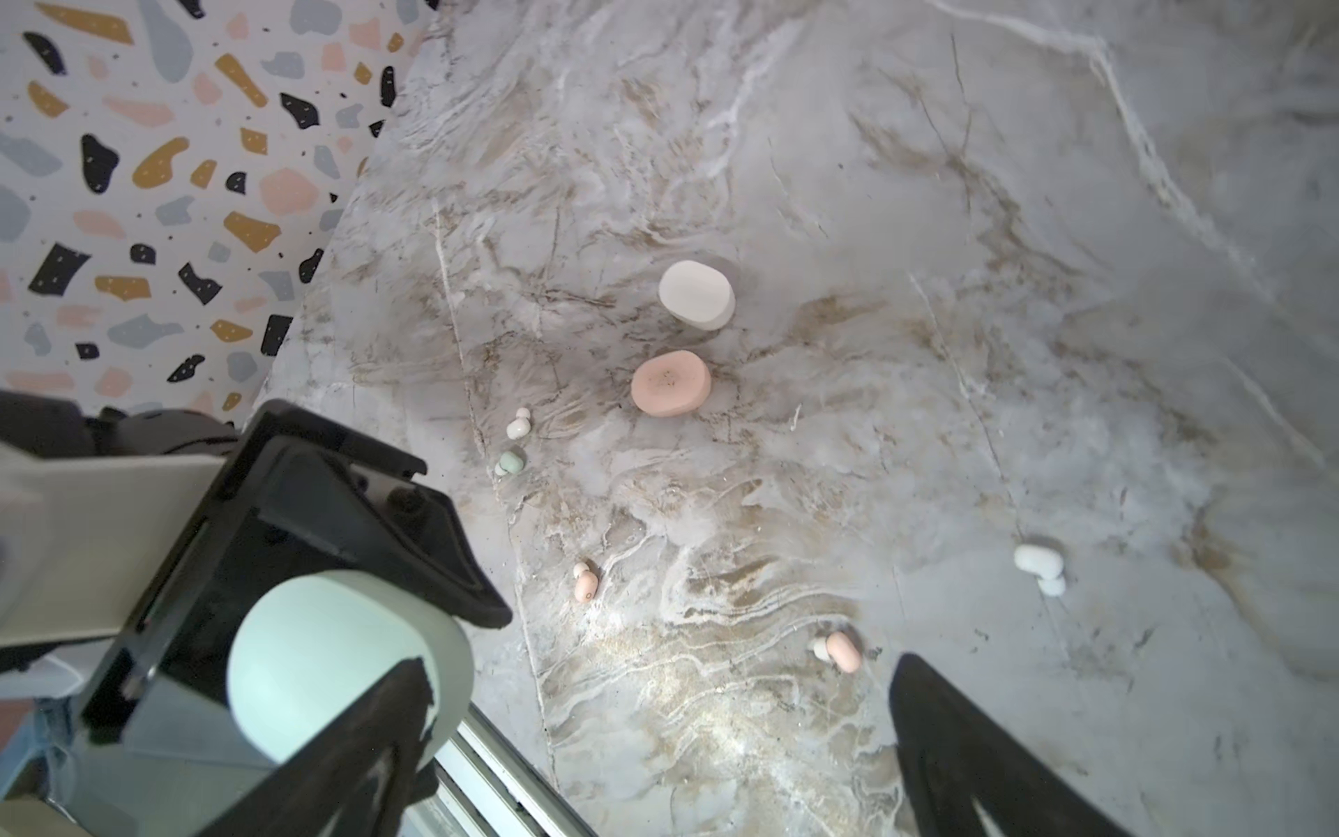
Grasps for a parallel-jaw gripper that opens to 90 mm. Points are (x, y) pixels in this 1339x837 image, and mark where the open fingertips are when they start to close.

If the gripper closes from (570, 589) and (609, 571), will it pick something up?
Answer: Yes

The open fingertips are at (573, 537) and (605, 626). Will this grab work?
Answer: Yes

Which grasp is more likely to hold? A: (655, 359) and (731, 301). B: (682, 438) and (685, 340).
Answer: B

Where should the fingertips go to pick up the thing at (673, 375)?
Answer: [[671, 342], [681, 438]]

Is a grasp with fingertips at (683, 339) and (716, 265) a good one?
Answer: Yes

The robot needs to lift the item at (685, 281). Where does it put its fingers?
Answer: [[681, 339], [720, 266]]

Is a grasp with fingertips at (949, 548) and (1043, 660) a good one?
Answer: No

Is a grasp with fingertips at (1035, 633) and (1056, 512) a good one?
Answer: Yes

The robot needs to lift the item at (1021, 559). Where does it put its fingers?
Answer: [[1013, 591], [1069, 541]]

